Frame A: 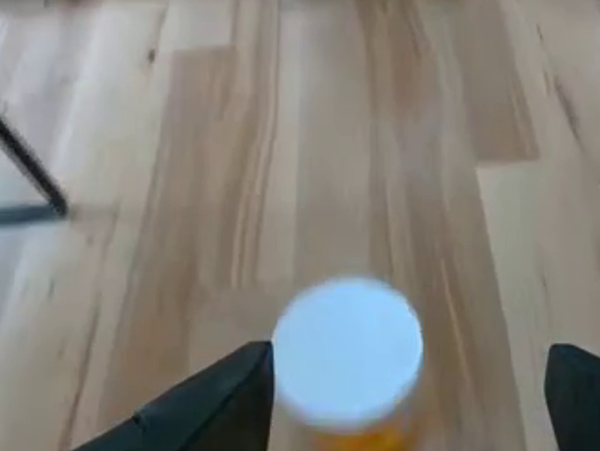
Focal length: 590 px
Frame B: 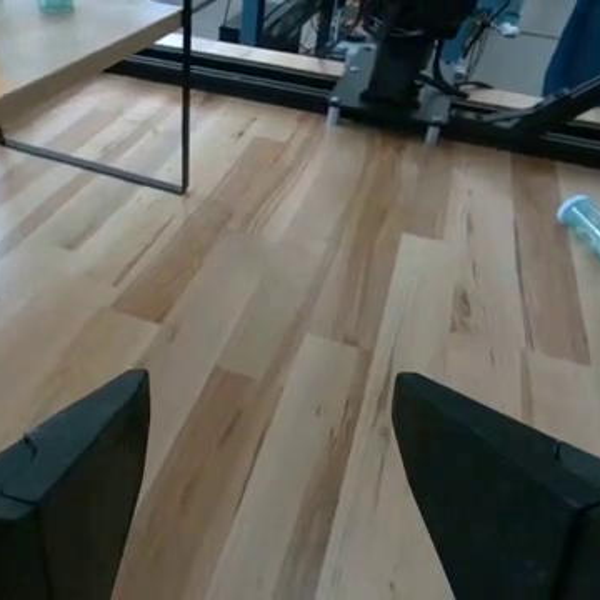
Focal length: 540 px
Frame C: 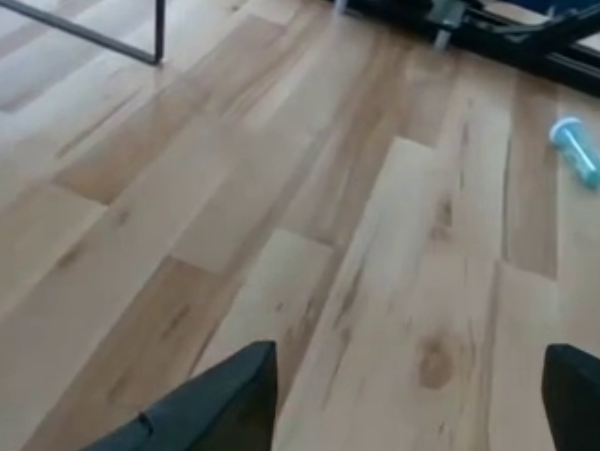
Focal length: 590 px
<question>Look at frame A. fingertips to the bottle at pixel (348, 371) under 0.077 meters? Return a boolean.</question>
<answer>True</answer>
